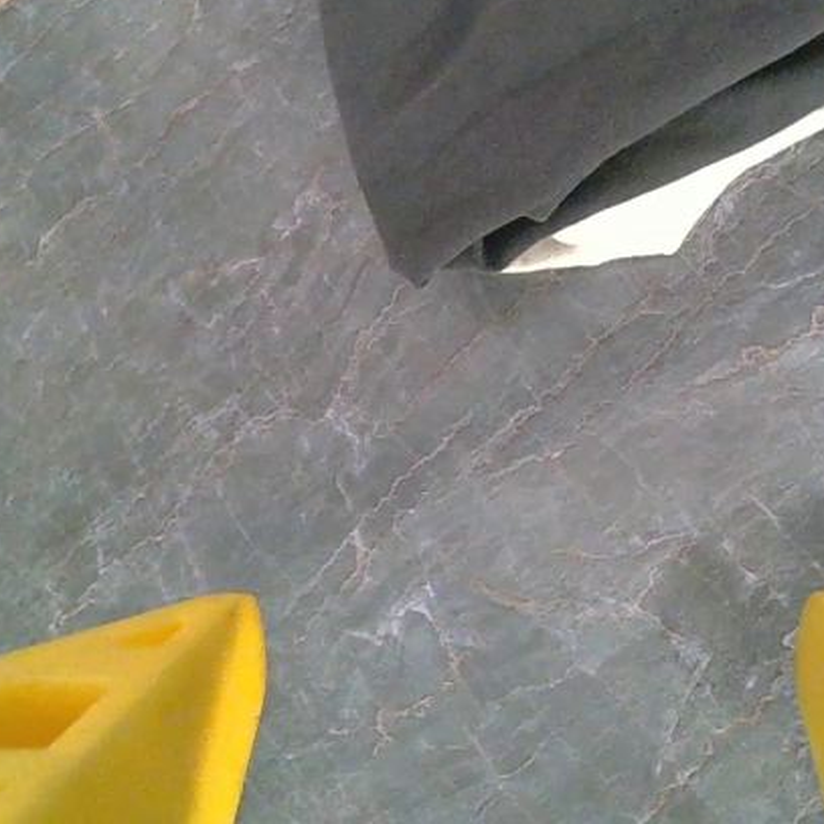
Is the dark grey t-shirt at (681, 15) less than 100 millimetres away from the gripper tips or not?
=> No
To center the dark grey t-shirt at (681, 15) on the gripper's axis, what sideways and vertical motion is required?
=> 41 millimetres to the right and 56 millimetres up
